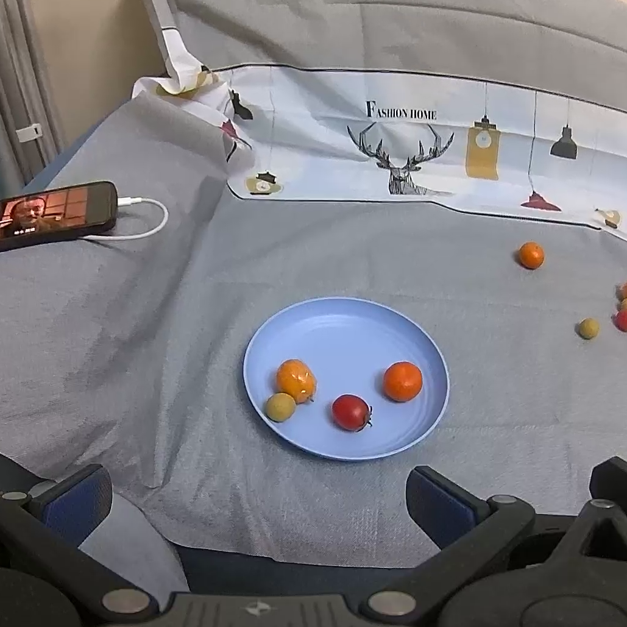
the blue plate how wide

19.3 centimetres.

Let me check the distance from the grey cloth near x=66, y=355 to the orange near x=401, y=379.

28.4 centimetres.

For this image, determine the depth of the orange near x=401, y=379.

39.9 centimetres.

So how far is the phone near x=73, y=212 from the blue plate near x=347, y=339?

29.1 centimetres.

